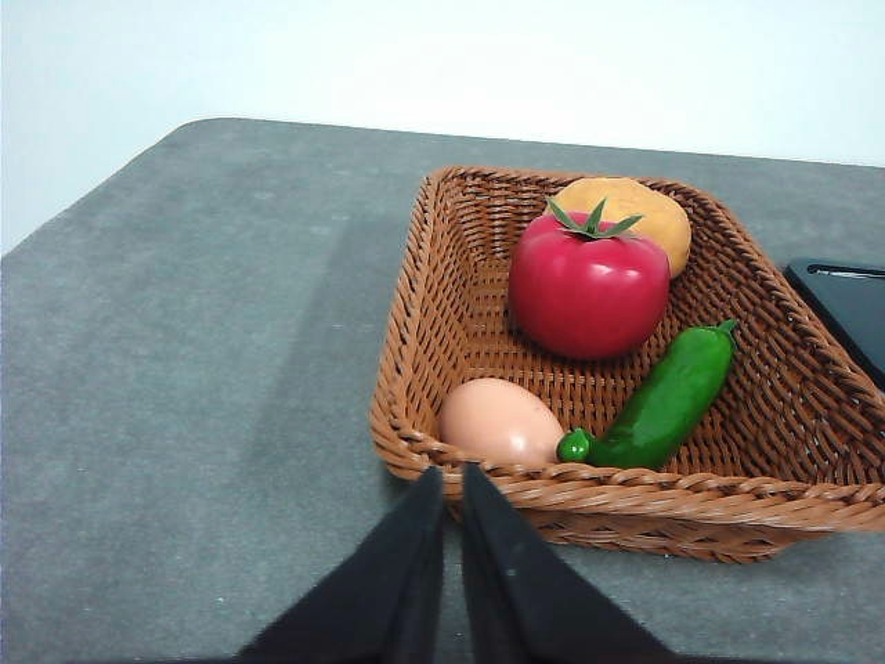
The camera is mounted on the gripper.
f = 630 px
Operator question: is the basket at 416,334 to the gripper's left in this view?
Yes.

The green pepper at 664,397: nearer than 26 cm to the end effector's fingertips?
Yes.

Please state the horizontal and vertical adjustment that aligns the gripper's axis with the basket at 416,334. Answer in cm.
To center the basket at 416,334 on the tool axis, the gripper moves 1.6 cm left and 2.2 cm down.

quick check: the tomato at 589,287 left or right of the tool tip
Right, I think.

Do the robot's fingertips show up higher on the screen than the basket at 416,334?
No.

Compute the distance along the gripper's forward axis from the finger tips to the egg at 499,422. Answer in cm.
Approx. 10.8 cm.

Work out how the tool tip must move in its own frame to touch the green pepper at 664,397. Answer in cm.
You'd move 9.1 cm right, 5.2 cm down and 14.3 cm forward.

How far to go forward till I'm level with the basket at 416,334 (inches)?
Around 5.6 in to go.

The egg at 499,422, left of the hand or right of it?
Right for the egg at 499,422.

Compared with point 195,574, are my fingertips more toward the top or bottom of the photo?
The fingertips are nearer the top of the photo than point 195,574.

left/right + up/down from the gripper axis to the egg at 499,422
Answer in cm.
In the gripper's frame, pointing the fingers straight at the egg at 499,422 calls for a shift of 1.7 cm right and 4.6 cm down.

